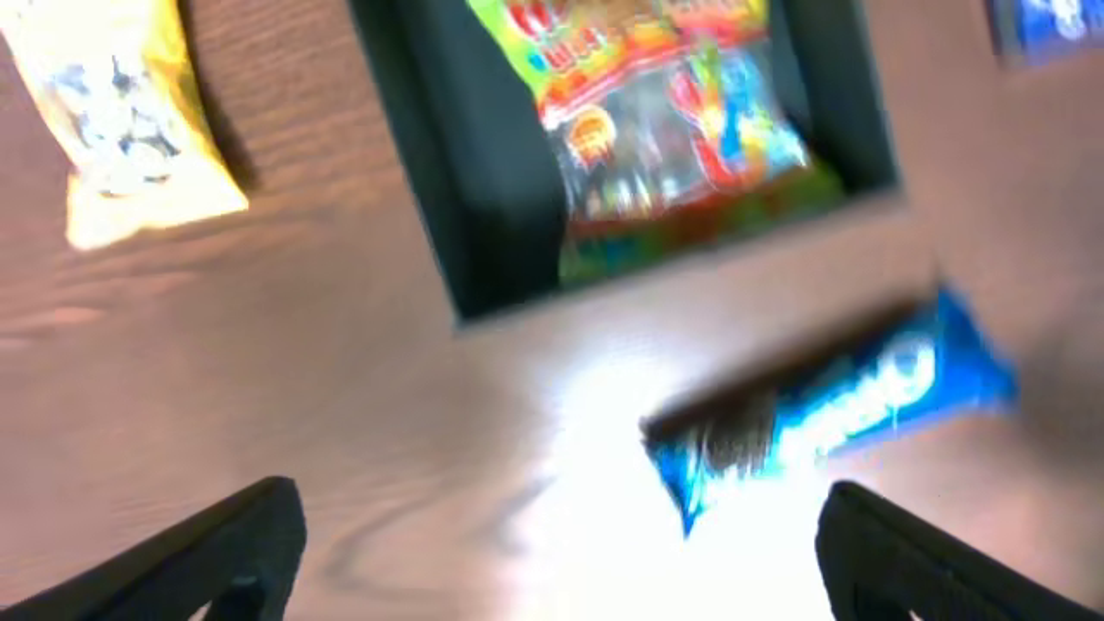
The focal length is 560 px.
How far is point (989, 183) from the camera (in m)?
0.287
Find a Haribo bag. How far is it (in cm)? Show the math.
Position in the image: (642, 69)
Edge pixels: (540, 116), (763, 53)
Span in pixels = √((763 − 540)² + (116 − 53)²) = 232 px
Real span ≈ 11.6 cm
Depth = focal length × real span / span in pixels = 560 × 11.6 / 232 = 28.0 cm
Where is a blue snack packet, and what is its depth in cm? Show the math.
Position in the image: (925, 371)
Edge pixels: (669, 491), (985, 343)
Span in pixels = √((985 − 669)² + (491 − 343)²) = 349 px
Real span ≈ 16.8 cm
Depth = focal length × real span / span in pixels = 560 × 16.8 / 349 = 27.0 cm
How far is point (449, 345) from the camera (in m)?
0.338
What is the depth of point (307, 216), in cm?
33.3
